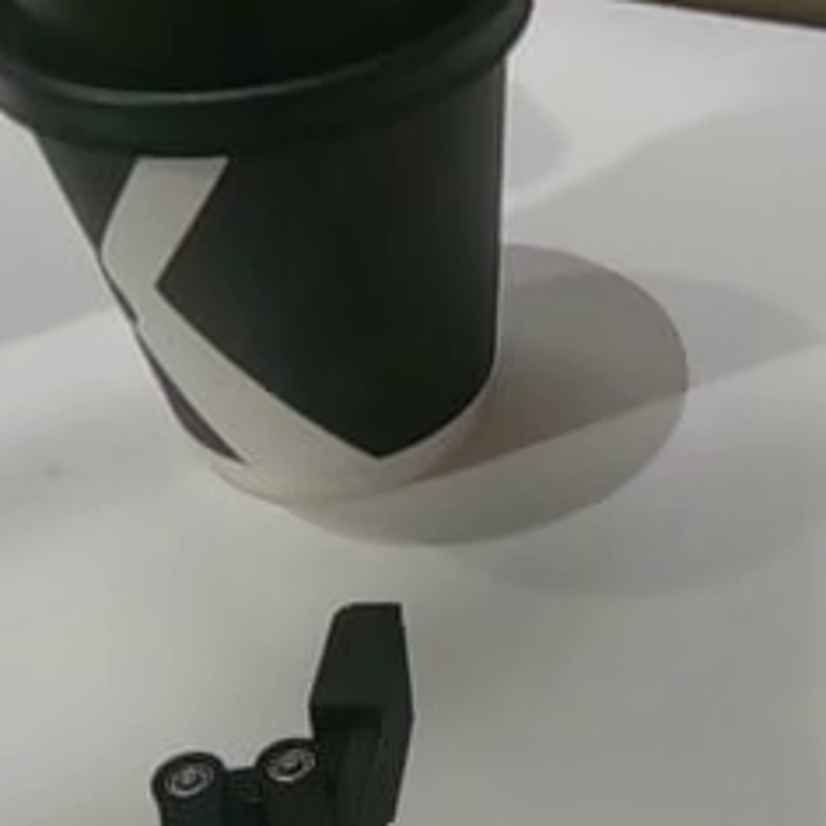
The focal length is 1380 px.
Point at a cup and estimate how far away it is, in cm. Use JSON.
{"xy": [243, 12], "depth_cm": 19.0}
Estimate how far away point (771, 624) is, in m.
0.245
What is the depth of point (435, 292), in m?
0.237
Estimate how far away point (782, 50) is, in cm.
38.6
